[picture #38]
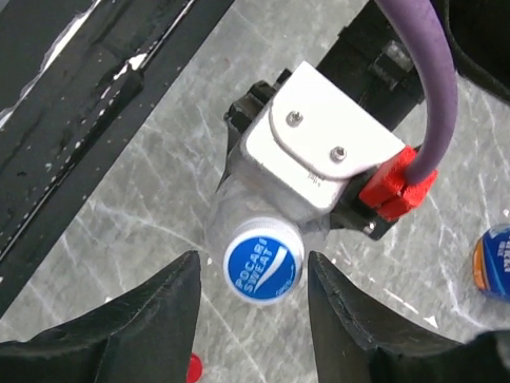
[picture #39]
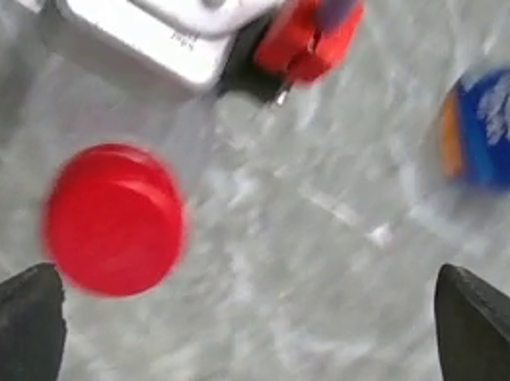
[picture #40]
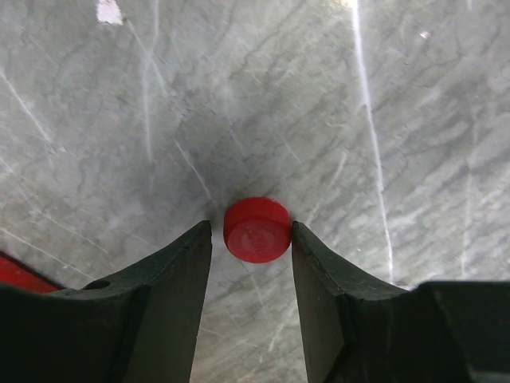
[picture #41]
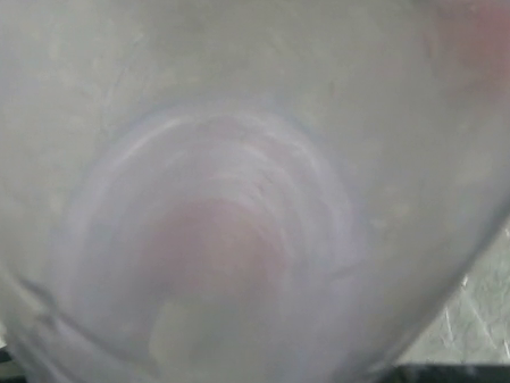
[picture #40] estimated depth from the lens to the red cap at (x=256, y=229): 0.139 m
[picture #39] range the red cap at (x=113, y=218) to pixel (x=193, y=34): 0.045 m
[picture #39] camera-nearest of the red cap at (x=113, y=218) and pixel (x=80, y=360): the red cap at (x=113, y=218)
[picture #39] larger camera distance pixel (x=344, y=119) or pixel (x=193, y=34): pixel (x=344, y=119)
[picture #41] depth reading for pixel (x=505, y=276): 0.304 m
